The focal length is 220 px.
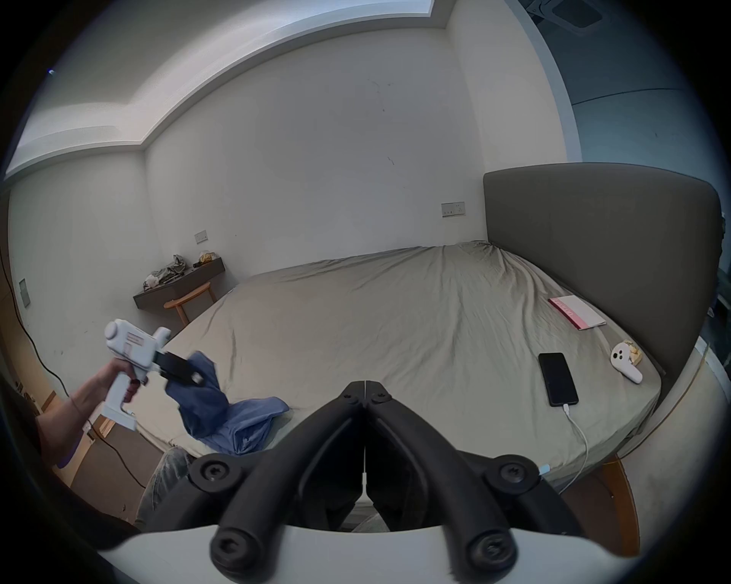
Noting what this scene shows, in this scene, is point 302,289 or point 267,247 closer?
point 302,289

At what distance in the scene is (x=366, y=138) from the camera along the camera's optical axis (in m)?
1.24

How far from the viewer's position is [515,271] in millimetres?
880

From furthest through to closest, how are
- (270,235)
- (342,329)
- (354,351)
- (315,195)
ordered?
(270,235), (315,195), (342,329), (354,351)

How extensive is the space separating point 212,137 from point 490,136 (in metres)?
2.19

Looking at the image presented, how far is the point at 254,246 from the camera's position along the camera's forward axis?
1646 mm

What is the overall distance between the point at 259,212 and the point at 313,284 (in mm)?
874

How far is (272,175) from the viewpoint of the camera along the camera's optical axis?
4.567ft

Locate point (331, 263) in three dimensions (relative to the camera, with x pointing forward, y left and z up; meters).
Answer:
(1.530, 0.248, 0.207)

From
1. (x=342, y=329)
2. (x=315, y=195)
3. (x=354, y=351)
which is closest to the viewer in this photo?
(x=354, y=351)

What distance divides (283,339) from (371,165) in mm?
1248

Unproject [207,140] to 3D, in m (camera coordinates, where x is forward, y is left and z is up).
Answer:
(1.255, 1.398, 1.344)

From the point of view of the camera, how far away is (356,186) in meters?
1.40

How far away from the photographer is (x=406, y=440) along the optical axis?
0.06m

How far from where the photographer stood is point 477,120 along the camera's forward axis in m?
1.08

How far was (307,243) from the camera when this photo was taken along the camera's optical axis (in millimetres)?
1605

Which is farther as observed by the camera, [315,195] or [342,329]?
[315,195]

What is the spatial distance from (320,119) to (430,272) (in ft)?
4.31

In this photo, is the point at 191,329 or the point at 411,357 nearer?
the point at 411,357

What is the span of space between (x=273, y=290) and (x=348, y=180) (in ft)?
2.96

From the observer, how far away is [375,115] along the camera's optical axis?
45.76 inches

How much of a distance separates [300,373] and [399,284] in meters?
0.61

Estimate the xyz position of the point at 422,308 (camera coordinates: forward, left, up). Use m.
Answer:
(0.768, -0.208, -0.058)
